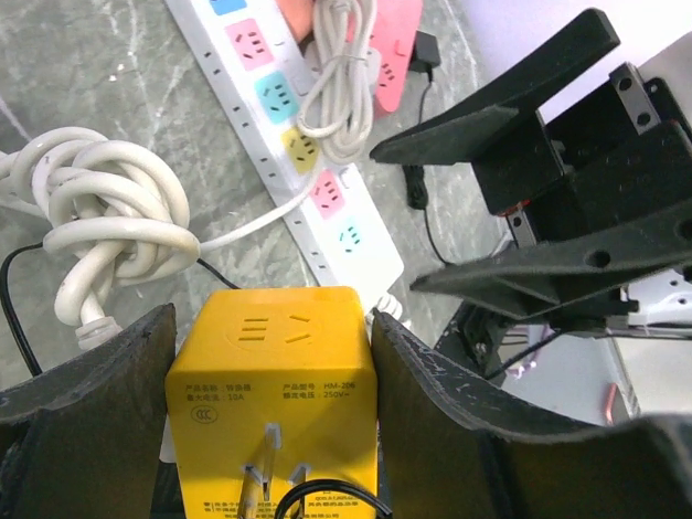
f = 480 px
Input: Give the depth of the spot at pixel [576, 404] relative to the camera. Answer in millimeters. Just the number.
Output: 776
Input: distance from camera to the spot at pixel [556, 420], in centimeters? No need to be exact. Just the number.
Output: 7
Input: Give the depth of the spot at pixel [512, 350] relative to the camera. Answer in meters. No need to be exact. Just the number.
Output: 0.62
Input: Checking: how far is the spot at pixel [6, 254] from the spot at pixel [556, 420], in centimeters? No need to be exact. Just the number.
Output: 27
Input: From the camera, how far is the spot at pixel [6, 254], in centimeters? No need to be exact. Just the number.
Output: 24
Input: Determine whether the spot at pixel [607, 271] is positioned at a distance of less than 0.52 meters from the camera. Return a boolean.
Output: True
